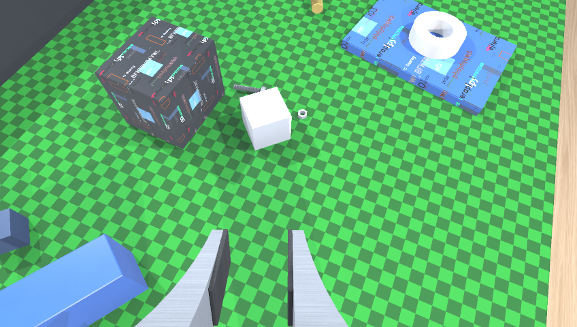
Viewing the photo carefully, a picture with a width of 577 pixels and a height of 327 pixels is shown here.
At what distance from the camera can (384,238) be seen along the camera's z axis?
329 mm

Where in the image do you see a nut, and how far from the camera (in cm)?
[303, 112], 39.4 cm

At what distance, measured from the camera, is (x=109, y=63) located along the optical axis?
318 mm

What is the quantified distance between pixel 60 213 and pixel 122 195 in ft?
0.186

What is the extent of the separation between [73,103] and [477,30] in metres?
0.500

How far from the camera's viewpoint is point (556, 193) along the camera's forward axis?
1323 mm

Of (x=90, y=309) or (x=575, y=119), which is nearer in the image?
(x=90, y=309)

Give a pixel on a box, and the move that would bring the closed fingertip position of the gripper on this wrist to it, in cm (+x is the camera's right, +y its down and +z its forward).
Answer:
[164, 80], offset (-9.9, -10.3, 18.3)

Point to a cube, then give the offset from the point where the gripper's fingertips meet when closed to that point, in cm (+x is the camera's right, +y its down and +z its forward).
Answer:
(266, 118), offset (-1.1, -7.4, 21.4)

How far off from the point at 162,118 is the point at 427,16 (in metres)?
0.339

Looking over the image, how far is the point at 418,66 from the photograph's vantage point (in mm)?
418

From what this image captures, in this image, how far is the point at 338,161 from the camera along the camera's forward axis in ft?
1.205

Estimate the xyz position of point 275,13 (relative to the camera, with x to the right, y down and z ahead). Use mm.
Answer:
(-18, -204, 476)

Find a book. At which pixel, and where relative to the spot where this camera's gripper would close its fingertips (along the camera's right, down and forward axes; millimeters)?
(436, 77), offset (185, -131, 283)

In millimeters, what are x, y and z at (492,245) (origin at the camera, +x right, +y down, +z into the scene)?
(192, 77, 328)

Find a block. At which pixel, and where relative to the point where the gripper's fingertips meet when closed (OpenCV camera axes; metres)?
(74, 287), offset (-0.140, 0.057, 0.119)

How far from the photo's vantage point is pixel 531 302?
0.998 feet

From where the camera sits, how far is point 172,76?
1.027 feet

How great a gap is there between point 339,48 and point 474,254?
0.927 ft

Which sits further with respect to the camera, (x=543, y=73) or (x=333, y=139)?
(x=543, y=73)

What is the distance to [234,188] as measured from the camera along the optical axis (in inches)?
13.75

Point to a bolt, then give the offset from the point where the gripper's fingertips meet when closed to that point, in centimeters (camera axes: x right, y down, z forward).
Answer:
[249,88], offset (-3.4, -11.5, 27.4)

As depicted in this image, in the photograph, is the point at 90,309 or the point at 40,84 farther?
the point at 40,84
